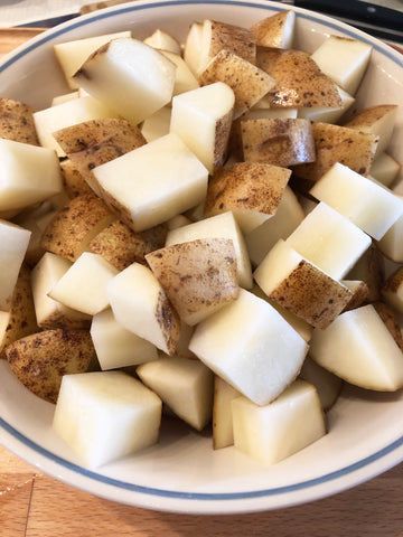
How wide does the hand have to open to take the potato cube at (106, 416)? Give it in cm. No need to be exact.
3
Planning a pinch grasp on the potato with brown skin at (97, 143): how wide is it? Give it in cm. No need to be exact.
3
Grasp planning: width of the russet potato skin at (49, 359)? Give it in cm. No need to be exact.
3
To grasp the diced potato at (250, 348), what opening width is needed? Give it in cm. No need to be exact.
3
